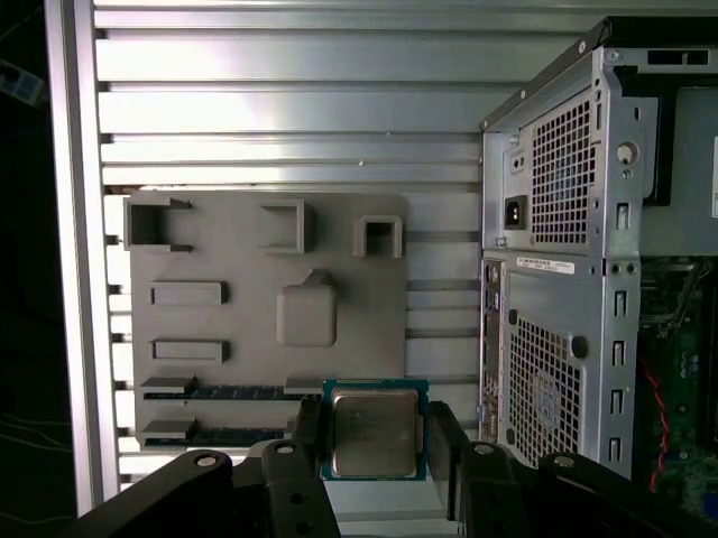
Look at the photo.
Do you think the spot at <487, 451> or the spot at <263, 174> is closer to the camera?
spot at <487, 451>
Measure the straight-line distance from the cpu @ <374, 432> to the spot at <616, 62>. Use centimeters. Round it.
18
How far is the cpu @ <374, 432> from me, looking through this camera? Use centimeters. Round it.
15
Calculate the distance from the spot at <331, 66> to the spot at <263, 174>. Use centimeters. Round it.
10
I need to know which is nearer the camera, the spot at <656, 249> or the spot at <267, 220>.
spot at <656, 249>
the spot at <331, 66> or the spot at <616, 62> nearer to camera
spot at <616, 62>
